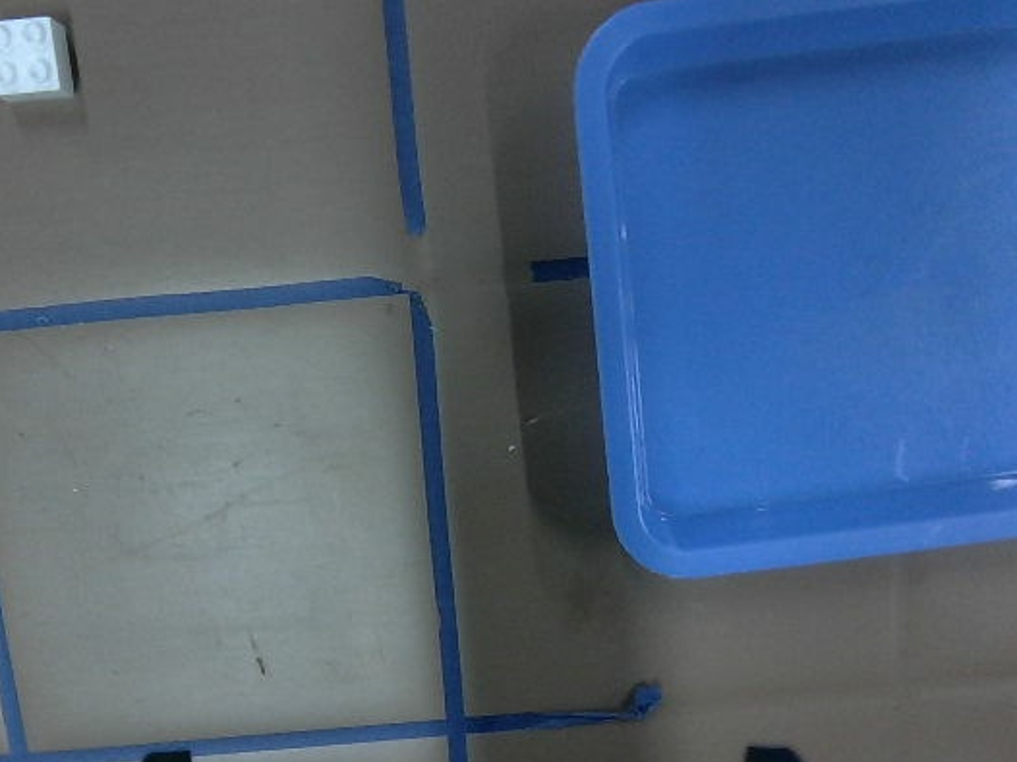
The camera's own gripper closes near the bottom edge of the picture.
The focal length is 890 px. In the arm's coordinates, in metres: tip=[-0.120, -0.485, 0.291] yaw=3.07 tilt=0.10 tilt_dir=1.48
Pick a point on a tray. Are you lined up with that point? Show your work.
Tray: at (799, 147)
Spot straight below the gripper: (428, 427)
Offset right in the picture ≈ 0.177 m
Offset up in the picture ≈ 0.135 m
Picture right, in the arm's axes = (cos(yaw), sin(yaw)) = (cos(3.07), sin(3.07)) = (-0.997, 0.072)
Picture up, in the arm's axes = (-sin(yaw), cos(yaw)) = (-0.072, -0.997)
Move = offset right × picture right + offset up × picture up = 0.177 × (-0.997, 0.072) + 0.135 × (-0.072, -0.997) = (-0.186, -0.122) m
Target = tip + move = (-0.120, -0.485) + (-0.186, -0.122) = (-0.306, -0.607) m
Distance to move = √((-0.186)² + (-0.122)²) = 0.222 m
Lined up (within 0.02 m)? 0.222 ≥ 0.02, so no
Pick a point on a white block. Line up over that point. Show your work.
White block: at (26, 47)
Spot straight below the gripper: (428, 427)
Offset right in the picture ≈ -0.183 m
Offset up in the picture ≈ 0.181 m
Picture right, in the arm's axes = (cos(yaw), sin(yaw)) = (cos(3.07), sin(3.07)) = (-0.997, 0.072)
Picture up, in the arm's axes = (-sin(yaw), cos(yaw)) = (-0.072, -0.997)
Move = offset right × picture right + offset up × picture up = -0.183 × (-0.997, 0.072) + 0.181 × (-0.072, -0.997) = (0.169, -0.194) m
Target = tip + move = (-0.120, -0.485) + (0.169, -0.194) = (0.049, -0.679) m
Distance to move = √(0.169² + (-0.194)²) = 0.257 m
Lined up to begin with (within 0.02 m)? 0.257 ≥ 0.02, so no
